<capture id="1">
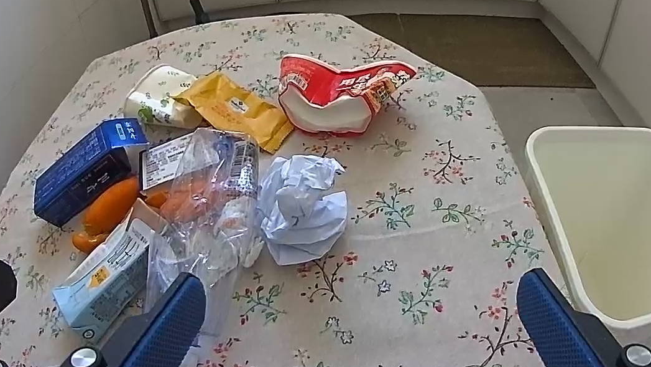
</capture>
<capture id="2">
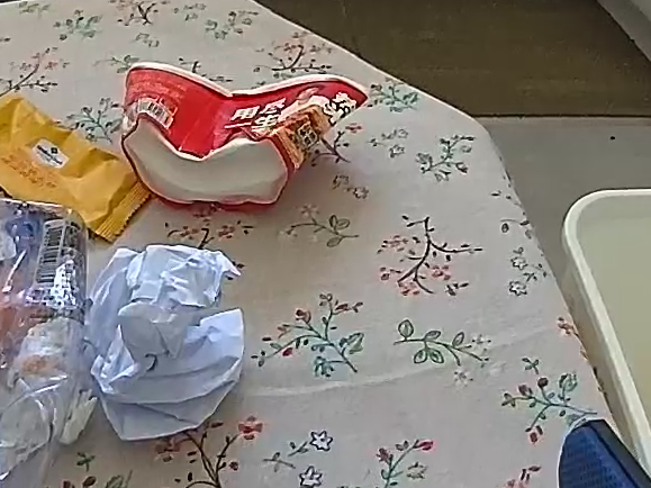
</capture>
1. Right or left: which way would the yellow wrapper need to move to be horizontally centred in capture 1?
Right
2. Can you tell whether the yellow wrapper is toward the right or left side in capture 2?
Left
